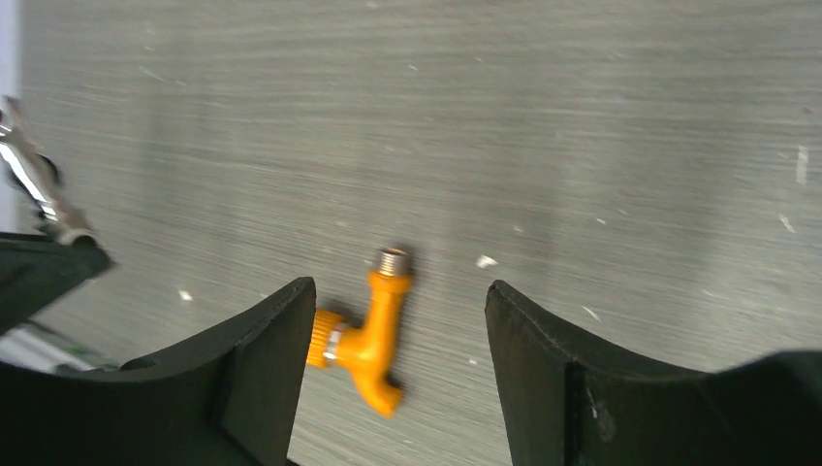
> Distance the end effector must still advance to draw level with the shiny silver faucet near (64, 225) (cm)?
8.2 cm
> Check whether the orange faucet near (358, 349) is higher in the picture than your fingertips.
No
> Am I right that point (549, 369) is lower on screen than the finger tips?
Yes
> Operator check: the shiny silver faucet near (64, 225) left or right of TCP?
Left
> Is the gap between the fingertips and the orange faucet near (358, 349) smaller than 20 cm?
Yes
